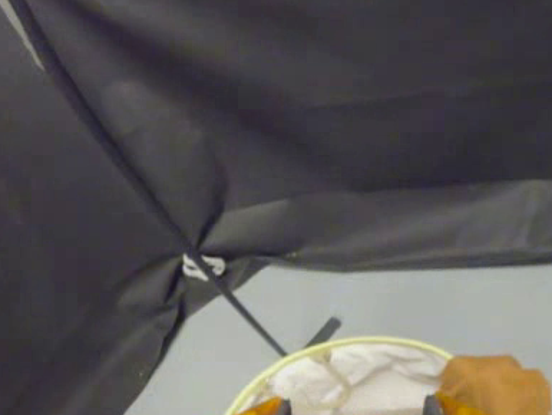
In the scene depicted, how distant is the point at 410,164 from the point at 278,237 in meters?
0.431

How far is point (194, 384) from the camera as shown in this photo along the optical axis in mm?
1125

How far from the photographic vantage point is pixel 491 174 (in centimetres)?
89.7

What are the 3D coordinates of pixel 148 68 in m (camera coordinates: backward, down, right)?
(-0.846, -0.306, -0.258)

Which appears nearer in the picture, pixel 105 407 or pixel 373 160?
pixel 373 160

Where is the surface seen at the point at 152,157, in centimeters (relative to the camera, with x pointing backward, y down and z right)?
(-98.7, -12.5, -27.4)

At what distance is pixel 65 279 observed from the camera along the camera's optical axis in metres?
1.006

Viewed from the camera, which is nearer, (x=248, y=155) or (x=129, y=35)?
(x=129, y=35)

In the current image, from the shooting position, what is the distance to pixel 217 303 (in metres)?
1.245

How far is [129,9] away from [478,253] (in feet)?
3.234

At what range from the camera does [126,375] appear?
1248 mm

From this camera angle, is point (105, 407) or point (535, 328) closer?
point (535, 328)

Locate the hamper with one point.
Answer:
(294,379)

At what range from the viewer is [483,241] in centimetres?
103.5

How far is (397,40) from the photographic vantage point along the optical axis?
70.7 cm

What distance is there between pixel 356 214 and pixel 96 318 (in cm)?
74.2

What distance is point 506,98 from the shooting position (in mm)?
738

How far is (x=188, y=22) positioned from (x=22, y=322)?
3.027ft
